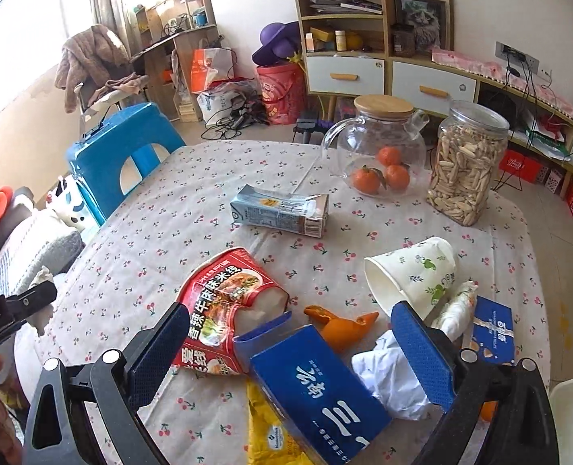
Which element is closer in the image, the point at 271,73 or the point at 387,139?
the point at 387,139

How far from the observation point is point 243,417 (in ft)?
0.58

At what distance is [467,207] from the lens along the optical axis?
267mm

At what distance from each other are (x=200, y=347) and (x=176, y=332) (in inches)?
4.98

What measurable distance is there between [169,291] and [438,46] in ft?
4.54

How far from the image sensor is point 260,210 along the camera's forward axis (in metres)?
0.30

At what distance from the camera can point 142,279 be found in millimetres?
300

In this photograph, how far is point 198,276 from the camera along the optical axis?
0.24 m

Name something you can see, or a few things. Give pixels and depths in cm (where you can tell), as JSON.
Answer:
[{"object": "red noodle bowl", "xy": [218, 314], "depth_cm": 20.4}, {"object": "light blue drink carton", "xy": [279, 210], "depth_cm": 29.4}, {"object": "yellow packet", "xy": [276, 456]}, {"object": "tipped paper cup", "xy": [408, 274], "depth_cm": 20.0}]

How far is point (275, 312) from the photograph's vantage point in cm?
20.5

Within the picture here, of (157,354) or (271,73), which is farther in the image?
(271,73)

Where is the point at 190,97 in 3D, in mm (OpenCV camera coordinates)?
(-691, -970, 1502)

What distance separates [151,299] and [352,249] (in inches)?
10.25

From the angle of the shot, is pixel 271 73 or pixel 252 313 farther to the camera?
pixel 271 73

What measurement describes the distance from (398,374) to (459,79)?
106.9cm

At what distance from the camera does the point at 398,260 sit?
213 millimetres

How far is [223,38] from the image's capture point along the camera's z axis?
4.268 ft

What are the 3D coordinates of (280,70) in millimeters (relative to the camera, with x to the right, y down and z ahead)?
(-33, -831, 1077)
